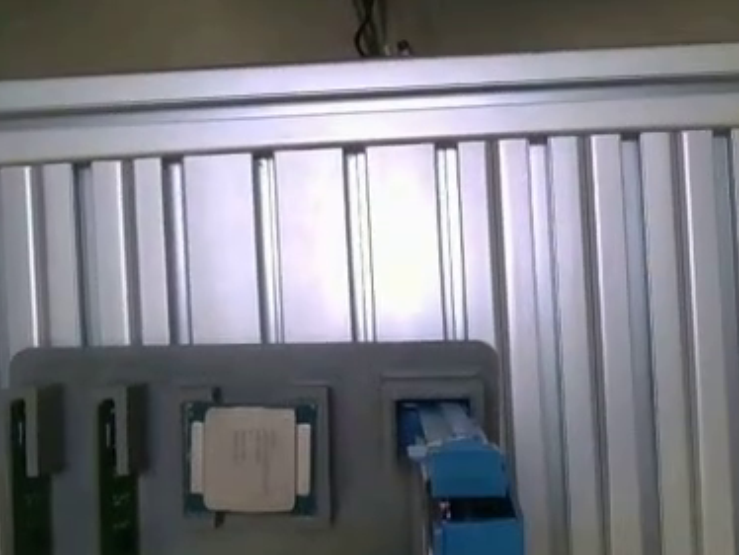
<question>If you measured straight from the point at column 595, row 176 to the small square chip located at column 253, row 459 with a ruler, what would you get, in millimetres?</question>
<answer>184 millimetres</answer>
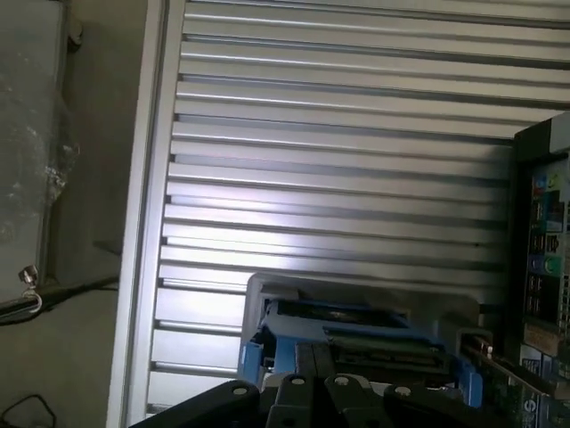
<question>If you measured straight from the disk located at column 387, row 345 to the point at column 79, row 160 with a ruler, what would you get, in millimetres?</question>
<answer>1290 millimetres</answer>
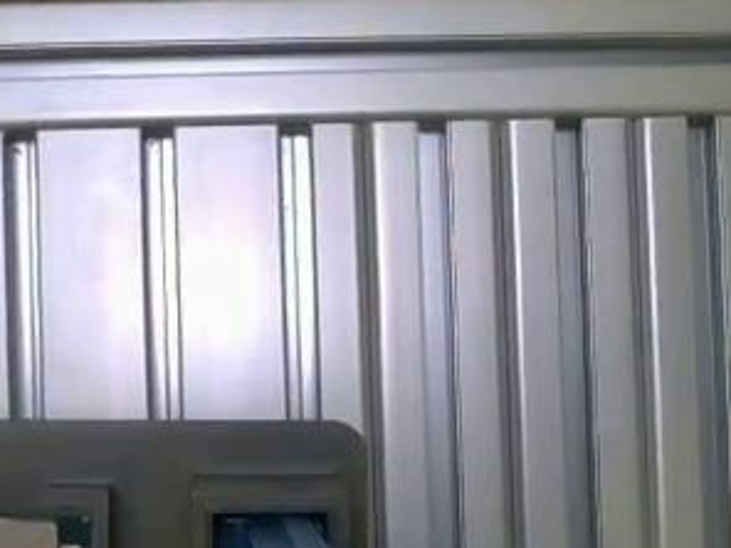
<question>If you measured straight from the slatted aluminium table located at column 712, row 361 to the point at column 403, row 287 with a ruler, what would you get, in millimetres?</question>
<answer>94 millimetres</answer>
